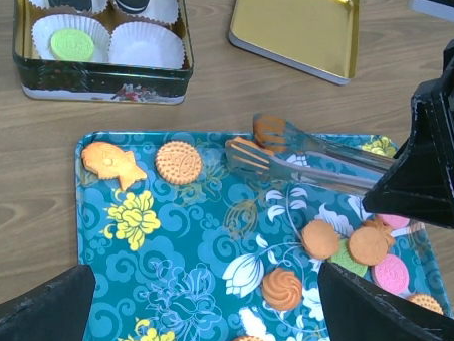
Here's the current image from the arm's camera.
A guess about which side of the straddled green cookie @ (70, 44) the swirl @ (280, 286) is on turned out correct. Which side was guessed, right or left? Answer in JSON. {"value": "right"}
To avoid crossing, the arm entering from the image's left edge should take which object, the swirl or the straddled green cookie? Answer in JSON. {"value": "the straddled green cookie"}
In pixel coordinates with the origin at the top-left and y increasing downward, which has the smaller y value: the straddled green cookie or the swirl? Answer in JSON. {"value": "the straddled green cookie"}
